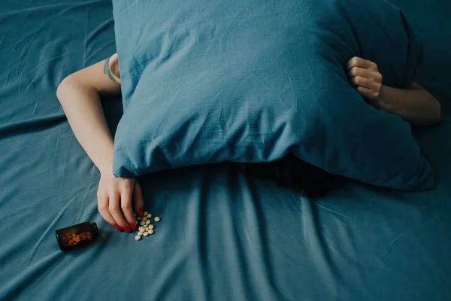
I'm curious how long the pill bottle near [77, 235] is. Report lengths in feet. -> around 0.3 feet
How far is the pill bottle near [77, 235] from me, looking through this camera? Report lengths in feet. -> around 4.2 feet
Would the pill bottle near [77, 235] make it through a 0.19 feet-wide passage? -> yes
